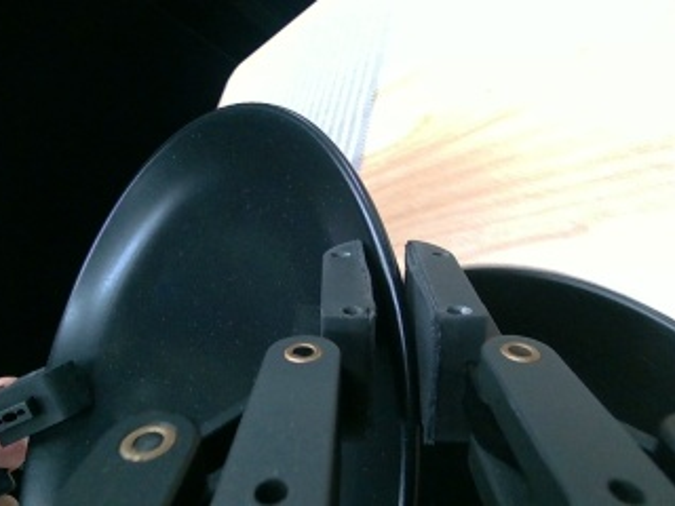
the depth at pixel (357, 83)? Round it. about 0.36 meters
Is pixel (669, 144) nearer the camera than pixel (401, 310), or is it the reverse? pixel (401, 310)
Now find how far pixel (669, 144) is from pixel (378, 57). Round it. about 0.23 meters
